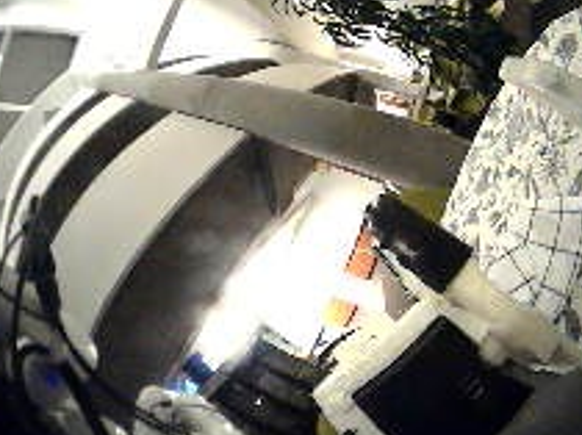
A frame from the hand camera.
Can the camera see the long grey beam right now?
yes
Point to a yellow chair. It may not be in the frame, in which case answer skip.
skip
